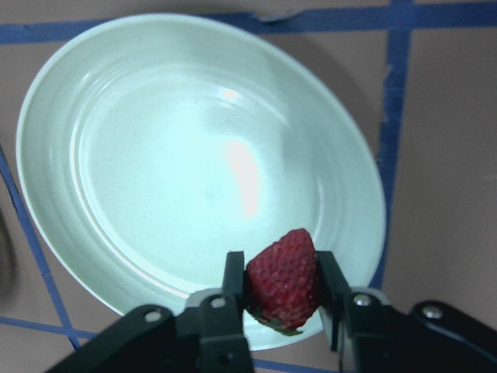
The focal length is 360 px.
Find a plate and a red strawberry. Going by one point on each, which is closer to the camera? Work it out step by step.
Plate: at (180, 143), depth ≈ 19.4 cm
Red strawberry: at (282, 273), depth ≈ 13.5 cm
Compare the depths: 13.5 < 19.4
Closer: red strawberry
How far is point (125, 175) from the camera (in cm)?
21.0
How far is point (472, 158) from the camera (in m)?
0.171
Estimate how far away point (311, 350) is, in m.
0.254
